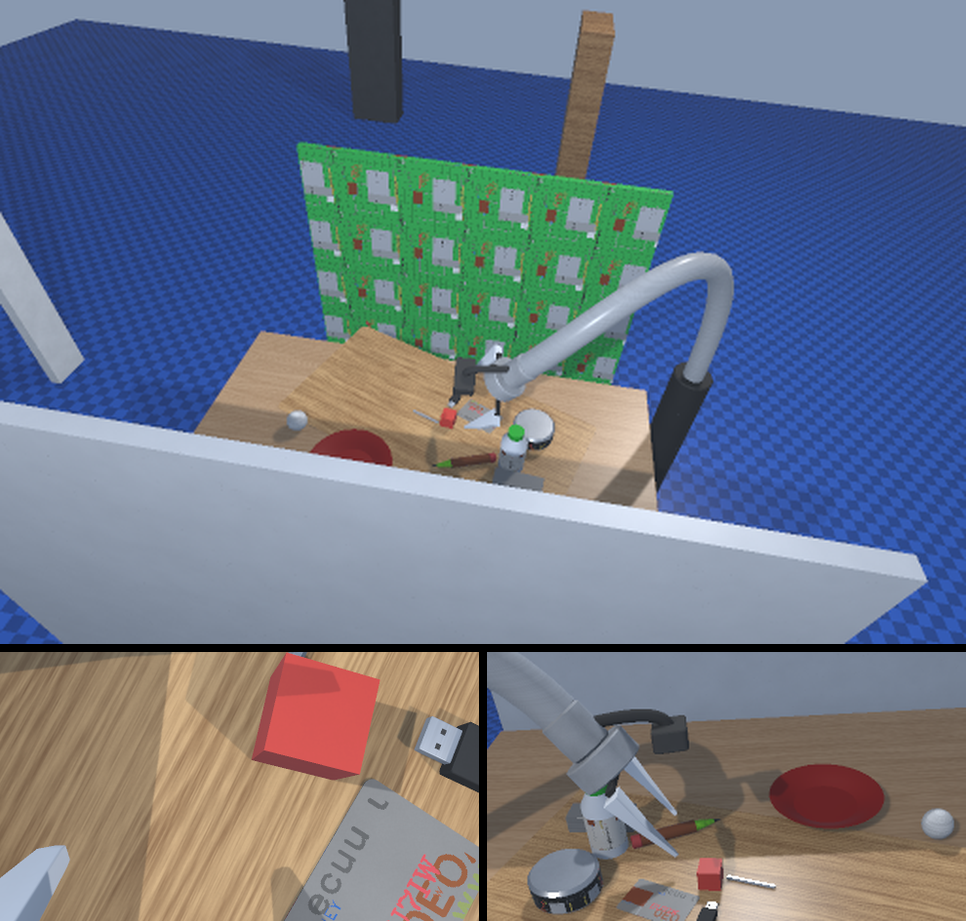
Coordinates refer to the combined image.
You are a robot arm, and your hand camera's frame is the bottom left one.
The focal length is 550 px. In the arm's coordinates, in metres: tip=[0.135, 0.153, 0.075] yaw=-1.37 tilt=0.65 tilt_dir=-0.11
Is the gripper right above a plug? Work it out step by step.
Plug: pixel (473, 756)
Going straight down, the gripper lands at: (285, 834)
Offset right in the image ≈ 0.060 m
Offset up in the image ≈ 0.025 m
Image right, in the arm's axes = (cos(yaw), sin(yaw)) = (cos(-1.37), sin(-1.37)) = (0.199, -0.980)
Image up, in the arm's axes = (-sin(yaw), cos(yaw)) = (0.980, 0.199)
Move = offset right * image right + offset up * image up = 0.060 * (0.199, -0.980) + 0.025 * (0.980, 0.199) = (0.036, -0.054) m
New position = tip + move = (0.135, 0.153) + (0.036, -0.054) = (0.171, 0.099) m
Distance to move = sqrt(0.036^2 + (-0.054)^2) = 0.065 m
Lined up (within 0.02 m)? 0.065 >= 0.02, so no
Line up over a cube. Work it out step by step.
Cube: pixel (315, 718)
Going straight down, the gripper lands at: (285, 834)
Offset right in the image ≈ 0.003 m
Offset up in the image ≈ 0.033 m
Image right, in the arm's axes = (cos(yaw), sin(yaw)) = (cos(-1.37), sin(-1.37)) = (0.199, -0.980)
Image up, in the arm's axes = (-sin(yaw), cos(yaw)) = (0.980, 0.199)
Move = offset right * image right + offset up * image up = 0.003 * (0.199, -0.980) + 0.033 * (0.980, 0.199) = (0.033, 0.004) m
New position = tip + move = (0.135, 0.153) + (0.033, 0.004) = (0.168, 0.157) m
Distance to move = sqrt(0.033^2 + 0.004^2) = 0.033 m
Lined up to begin with (within 0.02 m)? 0.033 >= 0.02, so no
